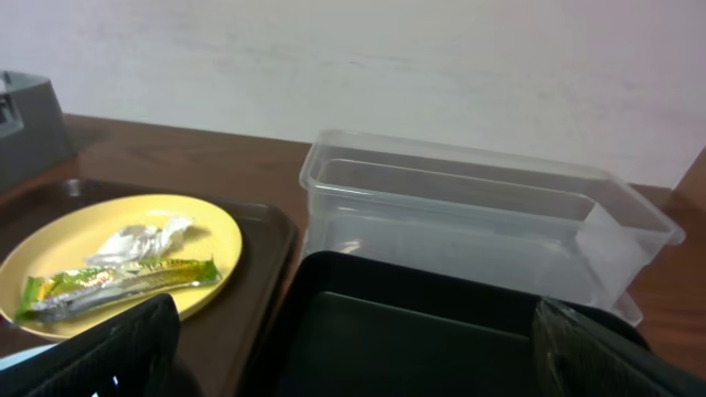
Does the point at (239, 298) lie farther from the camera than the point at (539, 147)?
no
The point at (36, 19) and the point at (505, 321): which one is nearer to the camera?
the point at (505, 321)
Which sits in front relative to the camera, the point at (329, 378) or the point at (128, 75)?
the point at (329, 378)
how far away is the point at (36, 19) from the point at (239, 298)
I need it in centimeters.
~57.9 cm
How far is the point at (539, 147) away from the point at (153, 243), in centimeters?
~58.4 cm
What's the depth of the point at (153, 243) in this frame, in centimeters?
~32.7 cm
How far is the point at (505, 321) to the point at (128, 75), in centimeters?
~64.4 cm
